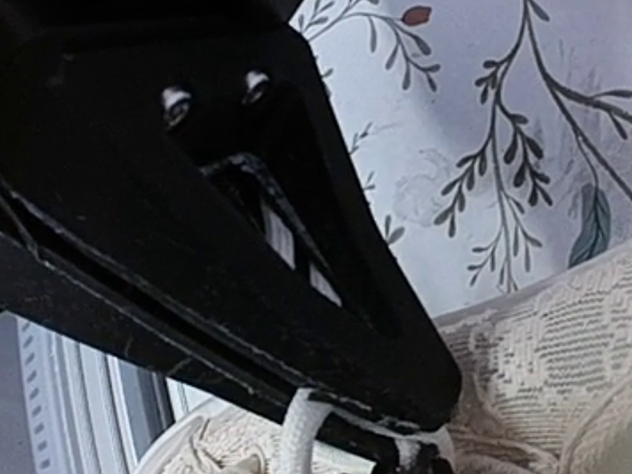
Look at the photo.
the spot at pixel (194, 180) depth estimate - 8.0 centimeters.
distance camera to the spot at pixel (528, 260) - 14.8 centimeters.
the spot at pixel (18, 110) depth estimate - 7.3 centimeters.
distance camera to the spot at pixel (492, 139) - 16.0 centimeters.
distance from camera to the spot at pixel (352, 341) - 8.8 centimeters.
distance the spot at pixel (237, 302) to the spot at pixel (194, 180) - 1.7 centimeters.
